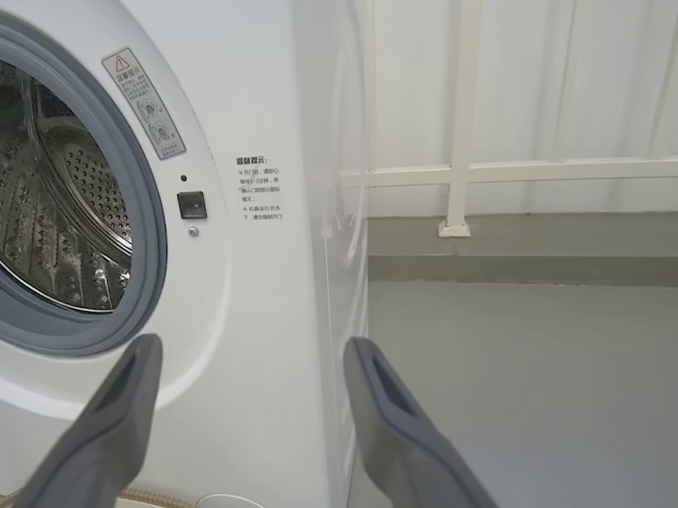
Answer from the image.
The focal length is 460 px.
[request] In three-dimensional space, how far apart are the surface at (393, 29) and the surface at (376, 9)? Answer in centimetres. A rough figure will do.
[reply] 5 cm
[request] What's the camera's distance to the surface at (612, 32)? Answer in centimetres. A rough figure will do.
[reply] 103 cm
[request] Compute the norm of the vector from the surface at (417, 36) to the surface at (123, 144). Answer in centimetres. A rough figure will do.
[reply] 86 cm
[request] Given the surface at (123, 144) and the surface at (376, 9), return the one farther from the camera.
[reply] the surface at (376, 9)
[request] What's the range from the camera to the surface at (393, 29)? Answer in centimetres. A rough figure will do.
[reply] 104 cm
